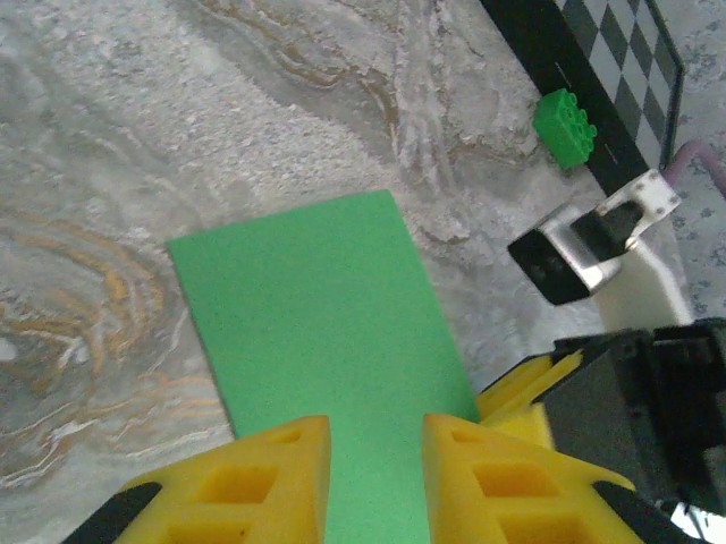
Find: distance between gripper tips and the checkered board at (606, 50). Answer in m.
0.354
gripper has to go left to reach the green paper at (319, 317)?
yes
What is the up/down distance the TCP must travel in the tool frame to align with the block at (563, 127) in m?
up 0.029
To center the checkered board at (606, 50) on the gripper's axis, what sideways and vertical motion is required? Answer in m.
right 0.171 and up 0.080
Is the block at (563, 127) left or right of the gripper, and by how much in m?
right 0.135
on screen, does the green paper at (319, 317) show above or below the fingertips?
above
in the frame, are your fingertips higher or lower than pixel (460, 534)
higher
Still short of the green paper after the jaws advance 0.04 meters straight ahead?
yes
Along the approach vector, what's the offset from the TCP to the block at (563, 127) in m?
0.263
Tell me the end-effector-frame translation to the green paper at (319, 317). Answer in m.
left 0.023, down 0.028 and forward 0.095
